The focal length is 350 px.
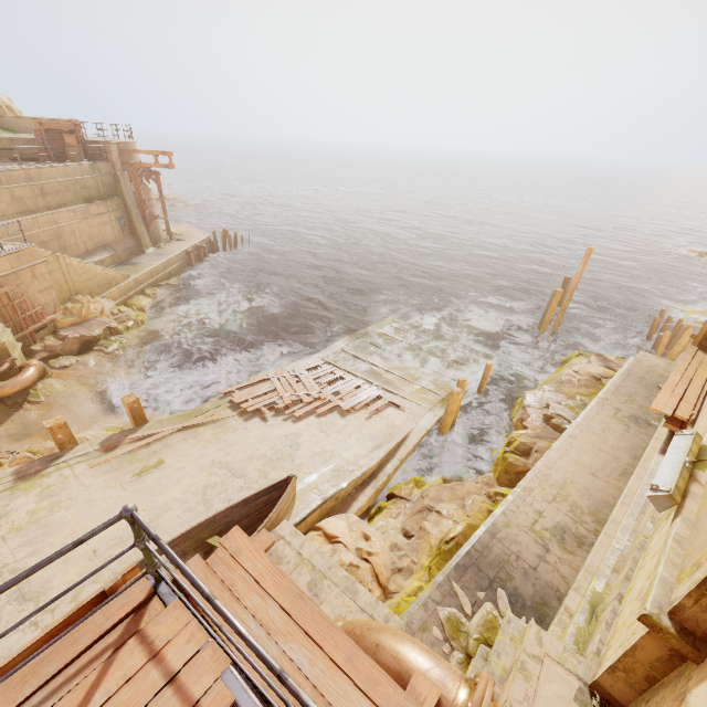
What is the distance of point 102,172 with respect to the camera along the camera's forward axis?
73.7ft

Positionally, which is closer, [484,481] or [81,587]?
[81,587]

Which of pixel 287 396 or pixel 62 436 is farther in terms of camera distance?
pixel 287 396

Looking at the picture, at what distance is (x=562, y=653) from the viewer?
402 cm

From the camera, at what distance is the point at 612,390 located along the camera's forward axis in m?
11.6

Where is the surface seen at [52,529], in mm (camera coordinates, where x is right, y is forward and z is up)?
(-6383, 7496, -3736)

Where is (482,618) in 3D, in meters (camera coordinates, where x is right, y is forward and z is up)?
(2.05, 5.64, -4.22)

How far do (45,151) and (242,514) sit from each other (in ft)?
84.9

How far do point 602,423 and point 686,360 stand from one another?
9.30ft

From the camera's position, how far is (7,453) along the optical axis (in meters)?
10.7

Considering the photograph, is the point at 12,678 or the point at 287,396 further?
the point at 287,396

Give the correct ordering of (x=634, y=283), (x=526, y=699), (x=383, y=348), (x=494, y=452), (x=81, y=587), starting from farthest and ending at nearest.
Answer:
1. (x=634, y=283)
2. (x=383, y=348)
3. (x=494, y=452)
4. (x=81, y=587)
5. (x=526, y=699)

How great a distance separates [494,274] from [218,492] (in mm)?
32213

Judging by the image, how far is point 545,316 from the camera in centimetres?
2117

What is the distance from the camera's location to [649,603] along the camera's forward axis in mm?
2998

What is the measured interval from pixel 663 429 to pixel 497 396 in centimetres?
773

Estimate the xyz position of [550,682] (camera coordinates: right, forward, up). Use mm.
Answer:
(2122, 3805, -3537)

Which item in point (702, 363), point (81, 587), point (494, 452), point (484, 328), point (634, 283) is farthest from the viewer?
point (634, 283)

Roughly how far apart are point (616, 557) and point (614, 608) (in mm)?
1318

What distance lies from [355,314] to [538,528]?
1887 cm

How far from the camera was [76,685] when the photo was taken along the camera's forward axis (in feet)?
7.84

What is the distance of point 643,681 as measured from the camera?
3.28 meters

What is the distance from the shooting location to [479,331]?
71.8ft
